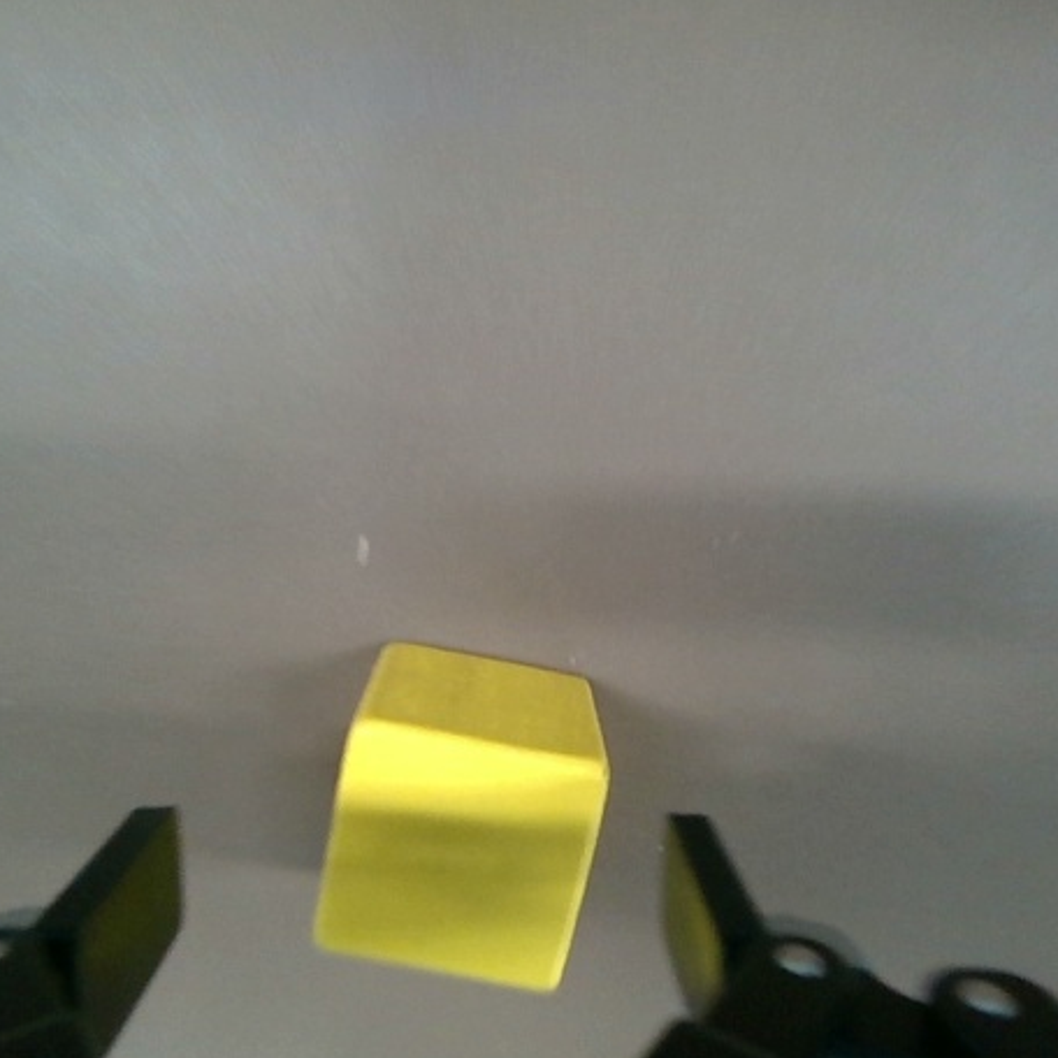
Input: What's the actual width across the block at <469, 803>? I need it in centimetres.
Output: roughly 4.9 centimetres
